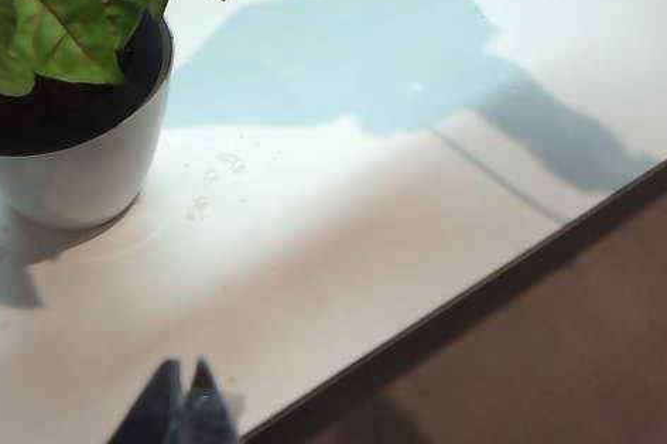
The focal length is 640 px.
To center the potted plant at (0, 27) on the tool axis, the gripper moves 2.7 inches to the left and 0.4 inches up.
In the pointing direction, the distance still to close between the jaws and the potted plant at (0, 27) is 4.8 inches.
